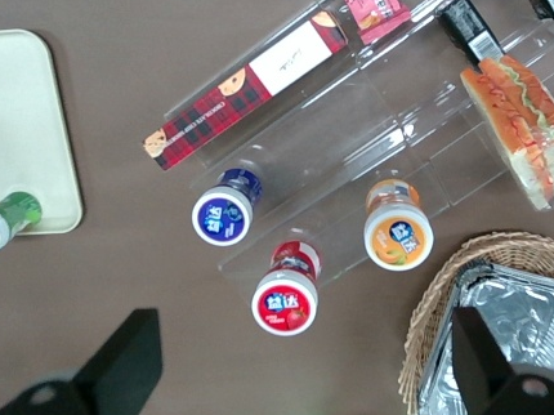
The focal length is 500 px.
Point to a sandwich, then give the depth in inches. If it isn't there, say "n/a".
<523, 128>, 14.3 in
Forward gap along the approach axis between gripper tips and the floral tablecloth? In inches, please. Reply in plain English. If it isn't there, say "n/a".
n/a
